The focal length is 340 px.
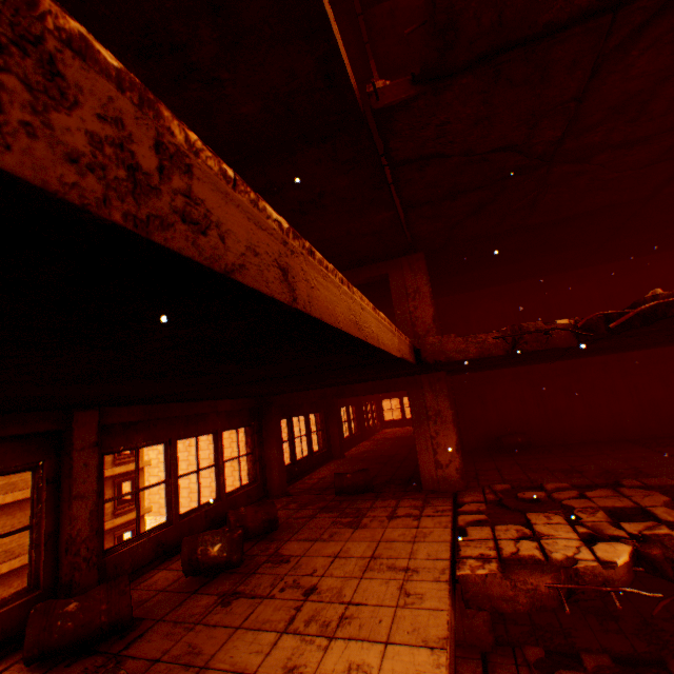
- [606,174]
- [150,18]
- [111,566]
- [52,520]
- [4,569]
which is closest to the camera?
[150,18]

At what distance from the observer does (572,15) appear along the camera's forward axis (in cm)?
332

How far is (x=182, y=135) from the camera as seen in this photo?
2.61 feet

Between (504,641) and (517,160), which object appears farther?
(504,641)

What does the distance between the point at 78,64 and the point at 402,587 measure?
16.7 feet

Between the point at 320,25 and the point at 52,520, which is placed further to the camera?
the point at 52,520

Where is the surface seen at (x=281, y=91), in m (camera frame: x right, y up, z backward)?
(-0.60, 2.67, -3.66)

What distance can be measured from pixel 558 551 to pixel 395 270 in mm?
6343

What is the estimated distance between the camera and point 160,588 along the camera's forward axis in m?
4.80

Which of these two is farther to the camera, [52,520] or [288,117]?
[52,520]

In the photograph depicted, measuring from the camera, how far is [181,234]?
72 centimetres

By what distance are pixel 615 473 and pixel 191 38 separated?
10.2 metres

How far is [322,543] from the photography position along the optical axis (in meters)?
5.61

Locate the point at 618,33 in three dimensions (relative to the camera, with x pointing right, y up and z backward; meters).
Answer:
(2.94, 3.17, -3.51)

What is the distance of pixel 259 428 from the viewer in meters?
9.32

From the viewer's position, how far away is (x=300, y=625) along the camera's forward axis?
3.62 m

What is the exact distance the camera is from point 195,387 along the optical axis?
12.6ft

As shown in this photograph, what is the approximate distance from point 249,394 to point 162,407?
1.63m

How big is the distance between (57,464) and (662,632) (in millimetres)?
11293

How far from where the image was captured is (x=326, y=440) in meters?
13.7

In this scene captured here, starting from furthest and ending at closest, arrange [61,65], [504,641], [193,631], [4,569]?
[4,569] > [504,641] > [193,631] > [61,65]

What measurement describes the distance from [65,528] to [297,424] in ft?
142

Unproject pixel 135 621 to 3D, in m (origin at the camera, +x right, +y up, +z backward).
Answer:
(-2.43, -3.43, -4.06)
